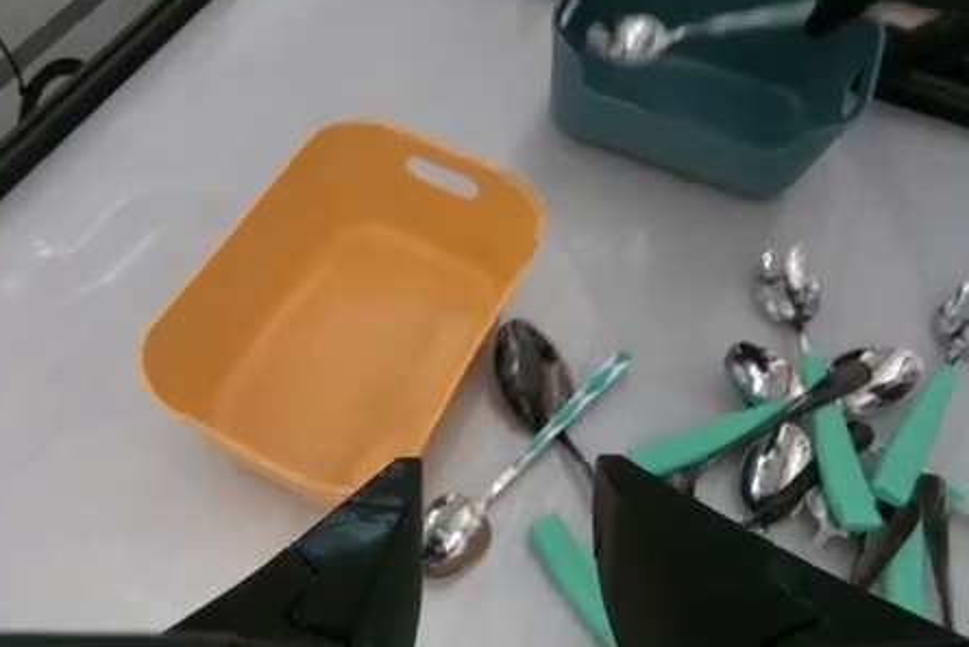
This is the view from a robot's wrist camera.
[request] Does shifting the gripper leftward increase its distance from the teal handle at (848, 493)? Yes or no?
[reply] yes
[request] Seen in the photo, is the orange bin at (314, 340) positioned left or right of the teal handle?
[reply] left
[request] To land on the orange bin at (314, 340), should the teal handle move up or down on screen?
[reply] up
